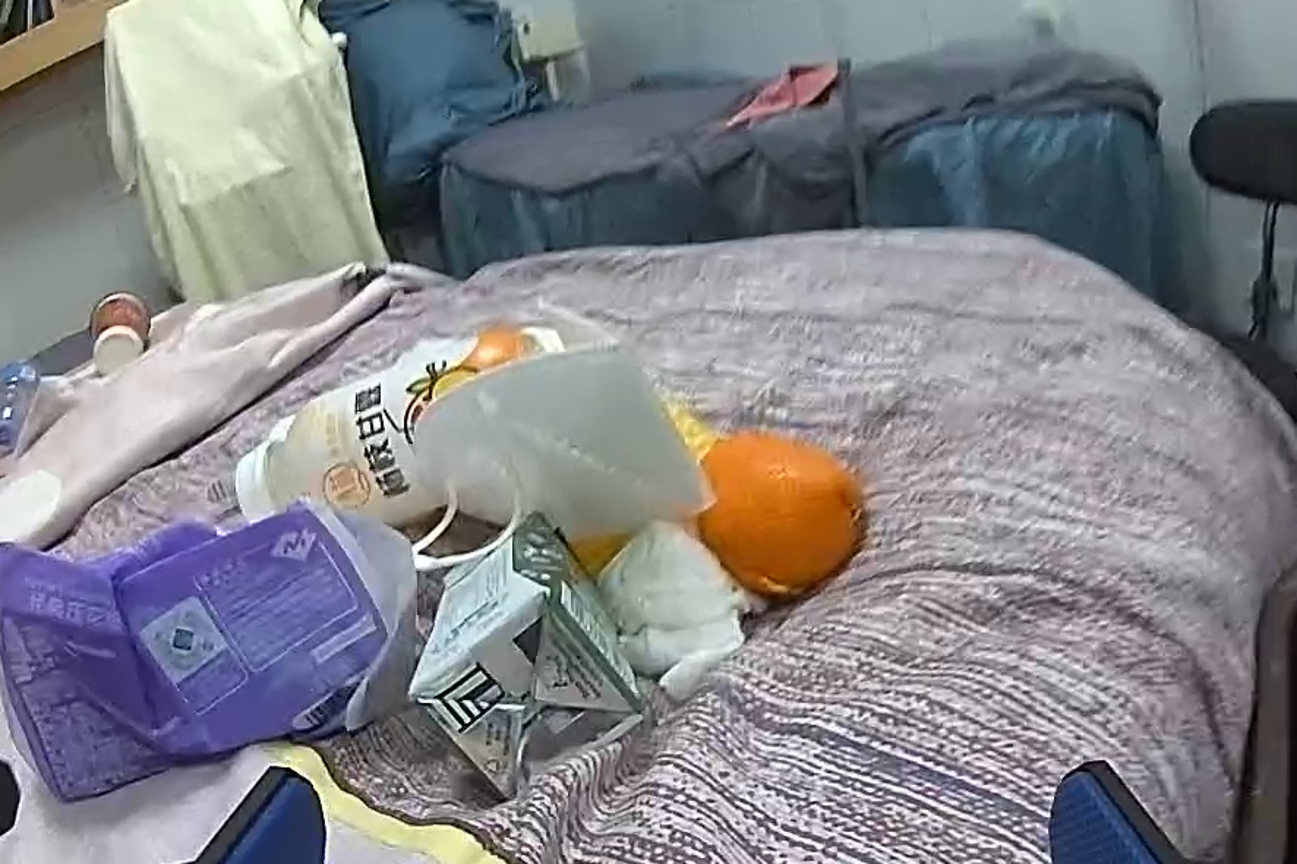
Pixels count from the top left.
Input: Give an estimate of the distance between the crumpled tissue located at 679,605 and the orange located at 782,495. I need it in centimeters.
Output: Best guess: 5.0 centimeters.
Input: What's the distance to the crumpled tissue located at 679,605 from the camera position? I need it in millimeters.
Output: About 299 millimeters from the camera.
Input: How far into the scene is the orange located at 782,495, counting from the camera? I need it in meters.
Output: That's 0.301 meters.
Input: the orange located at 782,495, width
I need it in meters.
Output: Approximately 0.055 meters.
